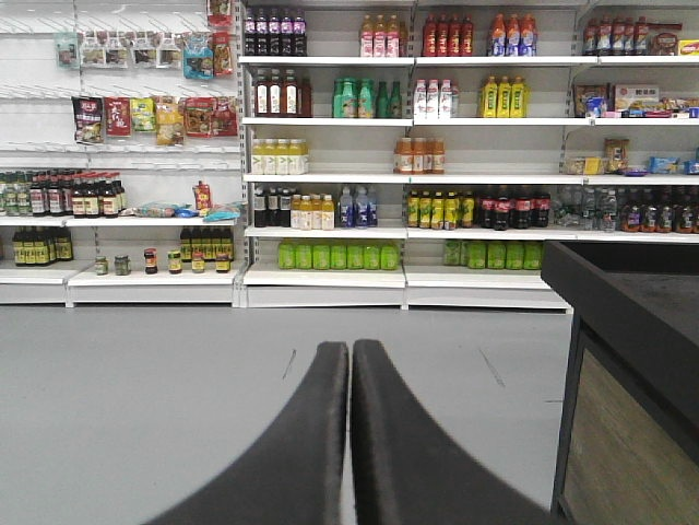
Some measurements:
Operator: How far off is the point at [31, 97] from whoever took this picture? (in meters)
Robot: 2.99
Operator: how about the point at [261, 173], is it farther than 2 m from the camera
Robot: Yes
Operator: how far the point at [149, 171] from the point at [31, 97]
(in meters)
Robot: 0.73
